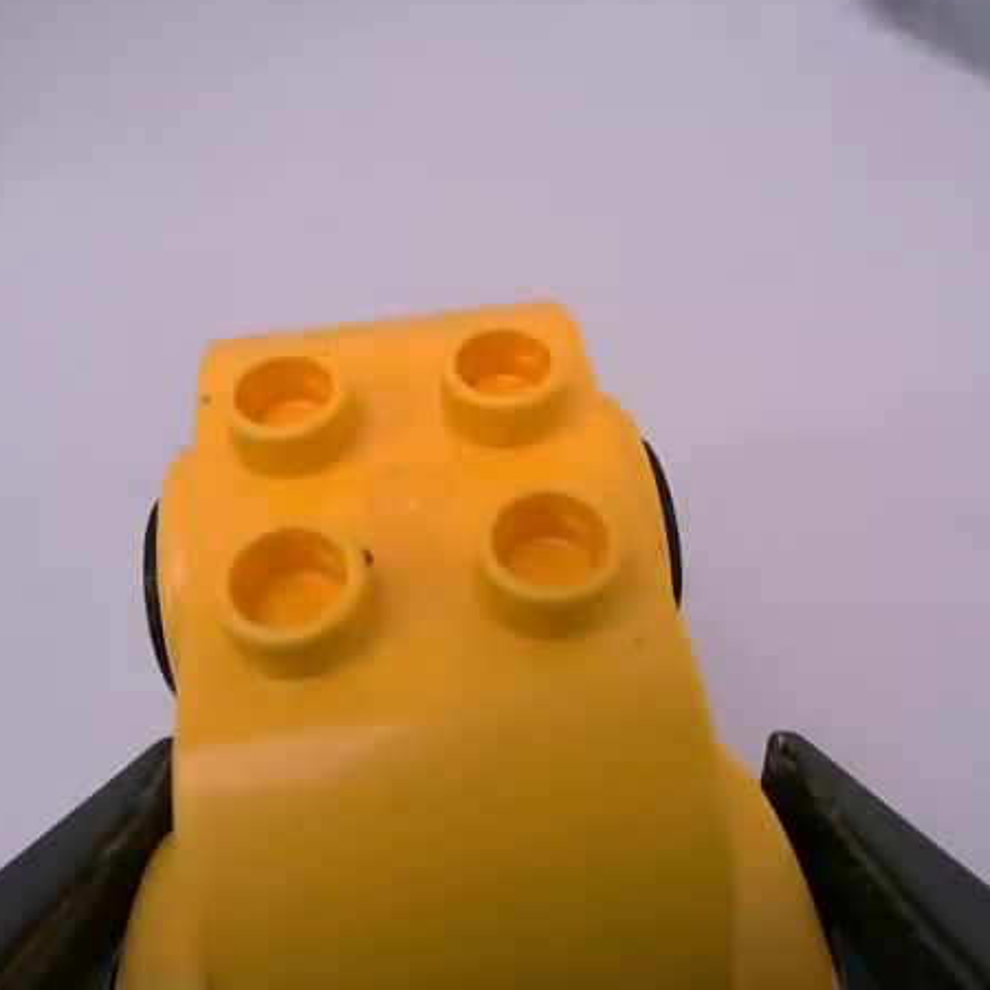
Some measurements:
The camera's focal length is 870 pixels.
how to center the jaws on the yellow build at [452, 775]? left or right, up or down, how much
Measure in millimeters. 3 millimetres left, then 30 millimetres up
